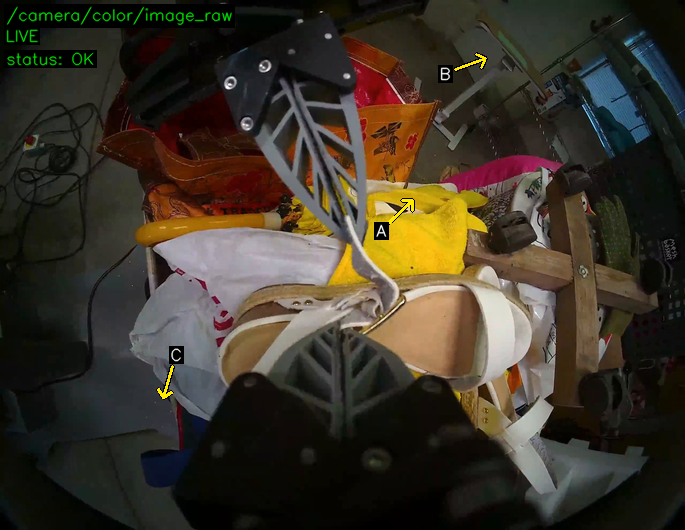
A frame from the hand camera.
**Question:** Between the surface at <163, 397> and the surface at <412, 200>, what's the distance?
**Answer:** I get 3.1 ft.

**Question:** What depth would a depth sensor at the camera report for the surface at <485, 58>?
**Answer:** The camera is 7.7 ft from the surface at <485, 58>.

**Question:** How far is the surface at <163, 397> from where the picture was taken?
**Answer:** Looks like 2.5 ft.

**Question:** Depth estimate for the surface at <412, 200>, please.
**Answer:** 1.2 ft.

